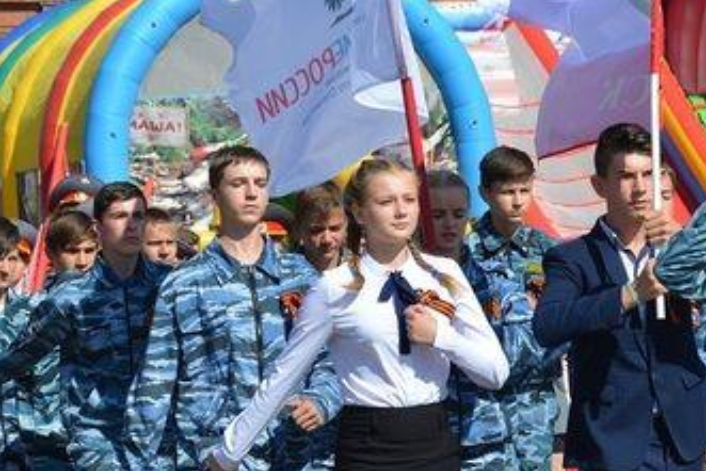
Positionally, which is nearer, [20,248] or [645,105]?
[645,105]

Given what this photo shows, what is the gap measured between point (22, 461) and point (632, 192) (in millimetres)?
3556

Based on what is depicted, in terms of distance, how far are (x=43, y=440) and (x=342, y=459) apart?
2.76 meters

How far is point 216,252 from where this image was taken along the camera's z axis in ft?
27.3

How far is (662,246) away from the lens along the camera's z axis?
22.6 feet

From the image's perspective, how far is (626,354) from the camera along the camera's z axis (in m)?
7.01

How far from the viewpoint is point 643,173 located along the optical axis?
23.5 ft

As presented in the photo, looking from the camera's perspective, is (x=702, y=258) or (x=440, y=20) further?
(x=440, y=20)

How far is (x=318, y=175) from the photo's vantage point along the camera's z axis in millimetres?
8827

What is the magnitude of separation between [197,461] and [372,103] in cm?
134

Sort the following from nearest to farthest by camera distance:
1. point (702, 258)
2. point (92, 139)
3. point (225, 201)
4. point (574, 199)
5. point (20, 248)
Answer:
point (702, 258), point (225, 201), point (20, 248), point (92, 139), point (574, 199)

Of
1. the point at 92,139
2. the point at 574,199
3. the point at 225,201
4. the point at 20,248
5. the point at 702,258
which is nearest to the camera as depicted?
the point at 702,258

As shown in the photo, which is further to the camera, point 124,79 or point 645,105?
point 124,79

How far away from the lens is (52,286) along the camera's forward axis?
913cm

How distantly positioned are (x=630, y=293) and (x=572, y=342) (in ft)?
1.17

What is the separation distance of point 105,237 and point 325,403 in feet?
6.17

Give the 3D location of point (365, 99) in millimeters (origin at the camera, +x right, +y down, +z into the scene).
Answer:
(44, -465, 8581)

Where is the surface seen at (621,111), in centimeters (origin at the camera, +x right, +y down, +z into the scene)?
(90, -42, 840)

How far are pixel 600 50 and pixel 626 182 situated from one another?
1.61 metres

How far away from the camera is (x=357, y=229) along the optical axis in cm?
729

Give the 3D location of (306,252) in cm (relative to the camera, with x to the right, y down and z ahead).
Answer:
(-17, 6, 922)

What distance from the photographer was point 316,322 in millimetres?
6965

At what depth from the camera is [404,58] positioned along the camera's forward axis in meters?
8.28
